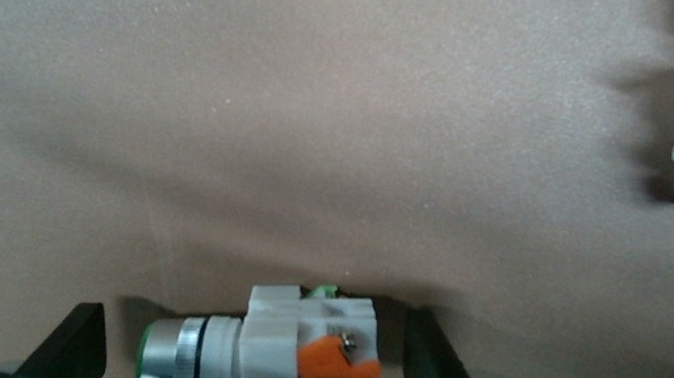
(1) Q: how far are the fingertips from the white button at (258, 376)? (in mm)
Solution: 42 millimetres
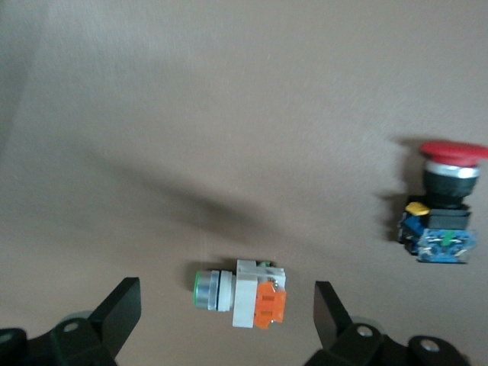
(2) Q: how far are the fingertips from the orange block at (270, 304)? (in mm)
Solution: 45 millimetres
